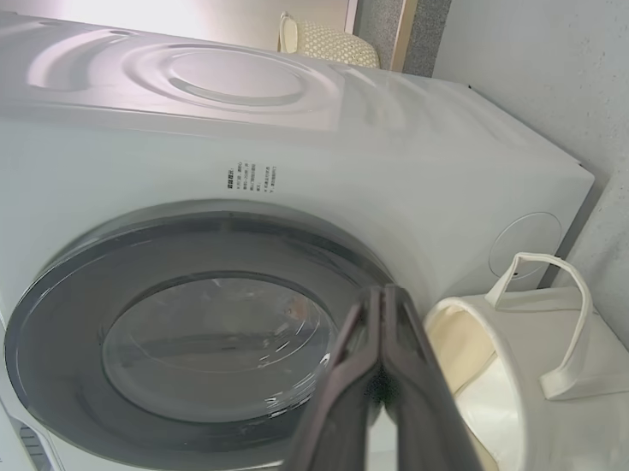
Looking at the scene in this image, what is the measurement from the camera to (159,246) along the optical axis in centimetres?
42.7

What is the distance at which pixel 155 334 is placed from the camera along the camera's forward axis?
556 millimetres

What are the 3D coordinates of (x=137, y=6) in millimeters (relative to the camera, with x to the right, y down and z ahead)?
(-431, -561, 1096)

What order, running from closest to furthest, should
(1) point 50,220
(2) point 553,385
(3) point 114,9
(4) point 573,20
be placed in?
(2) point 553,385, (1) point 50,220, (4) point 573,20, (3) point 114,9

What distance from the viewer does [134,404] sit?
608mm

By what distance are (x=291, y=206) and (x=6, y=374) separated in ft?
1.293

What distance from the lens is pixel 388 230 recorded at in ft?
1.579

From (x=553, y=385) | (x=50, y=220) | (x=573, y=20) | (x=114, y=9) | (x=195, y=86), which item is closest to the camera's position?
(x=553, y=385)

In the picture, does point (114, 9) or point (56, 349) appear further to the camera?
point (114, 9)

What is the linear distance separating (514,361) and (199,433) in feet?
1.586

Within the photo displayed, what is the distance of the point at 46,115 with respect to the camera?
1.305 ft

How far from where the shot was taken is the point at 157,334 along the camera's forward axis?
0.556 metres

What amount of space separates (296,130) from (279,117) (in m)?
0.036

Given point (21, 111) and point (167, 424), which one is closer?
point (21, 111)

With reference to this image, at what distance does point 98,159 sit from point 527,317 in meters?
0.471

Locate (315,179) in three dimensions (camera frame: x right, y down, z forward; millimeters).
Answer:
(0, -57, 439)

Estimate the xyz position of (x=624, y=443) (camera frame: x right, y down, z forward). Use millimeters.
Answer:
(306, 209, 370)

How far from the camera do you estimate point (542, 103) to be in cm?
68.0

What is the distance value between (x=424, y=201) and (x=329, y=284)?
0.146m

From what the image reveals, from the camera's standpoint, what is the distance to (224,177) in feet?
1.417

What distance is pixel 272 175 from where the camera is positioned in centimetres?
43.4

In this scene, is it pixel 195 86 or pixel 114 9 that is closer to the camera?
pixel 195 86

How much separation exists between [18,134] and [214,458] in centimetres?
50.7
